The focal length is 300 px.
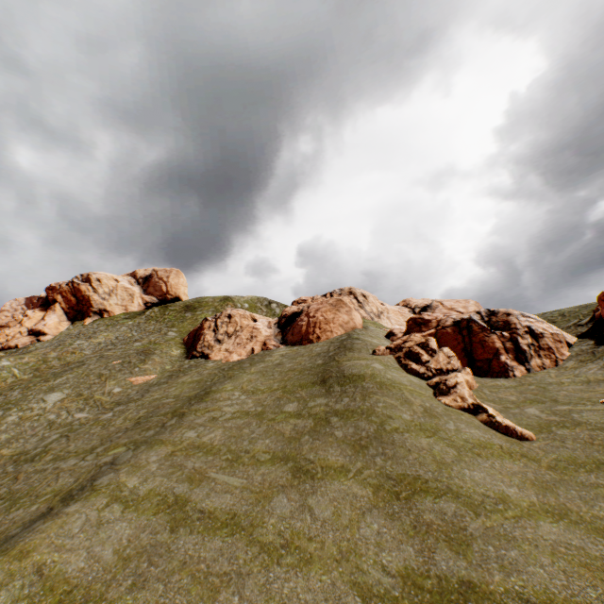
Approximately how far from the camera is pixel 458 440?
1299cm

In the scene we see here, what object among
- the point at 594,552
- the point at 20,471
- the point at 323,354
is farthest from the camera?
the point at 323,354

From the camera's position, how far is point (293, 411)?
1623cm

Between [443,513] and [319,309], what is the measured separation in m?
25.4

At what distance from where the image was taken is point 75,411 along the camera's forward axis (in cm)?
2461

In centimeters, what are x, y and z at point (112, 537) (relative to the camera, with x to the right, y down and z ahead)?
(-598, 744, 954)

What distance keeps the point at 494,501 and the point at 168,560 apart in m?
9.97

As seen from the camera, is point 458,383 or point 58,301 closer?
point 458,383

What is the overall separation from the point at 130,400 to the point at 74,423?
3.80 meters

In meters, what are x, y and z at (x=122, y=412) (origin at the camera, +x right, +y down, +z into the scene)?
(-13.15, 8.11, 22.09)

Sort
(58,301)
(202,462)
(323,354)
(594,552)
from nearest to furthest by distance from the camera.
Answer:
(594,552) < (202,462) < (323,354) < (58,301)

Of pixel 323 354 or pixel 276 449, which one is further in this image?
pixel 323 354

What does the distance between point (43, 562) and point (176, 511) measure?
355cm

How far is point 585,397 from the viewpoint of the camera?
54.3 ft

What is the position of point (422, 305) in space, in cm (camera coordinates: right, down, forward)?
(2457, 67, 6166)

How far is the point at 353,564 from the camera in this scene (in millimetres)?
8117

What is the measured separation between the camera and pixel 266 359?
1115 inches

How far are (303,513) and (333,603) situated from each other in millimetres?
2700

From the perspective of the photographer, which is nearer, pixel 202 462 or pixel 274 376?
pixel 202 462

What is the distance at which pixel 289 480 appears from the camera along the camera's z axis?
1128cm

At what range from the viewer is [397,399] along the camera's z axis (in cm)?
1564

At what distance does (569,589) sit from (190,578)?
9.13 metres

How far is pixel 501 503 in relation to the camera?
9.47m
